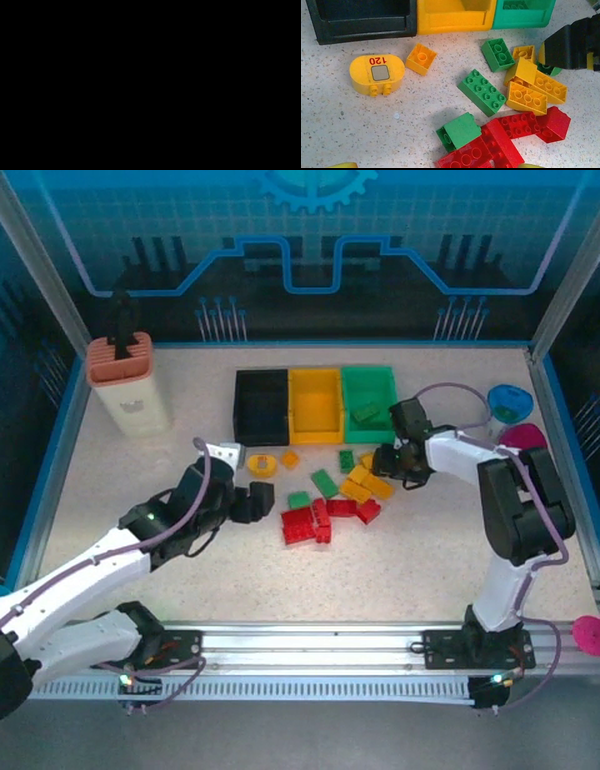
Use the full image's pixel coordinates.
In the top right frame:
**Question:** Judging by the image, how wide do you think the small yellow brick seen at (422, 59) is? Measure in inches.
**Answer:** Roughly 1.3 in

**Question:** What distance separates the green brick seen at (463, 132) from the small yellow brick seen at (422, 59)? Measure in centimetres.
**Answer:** Roughly 11.3 cm

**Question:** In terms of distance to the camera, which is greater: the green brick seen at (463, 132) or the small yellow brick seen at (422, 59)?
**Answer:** The small yellow brick

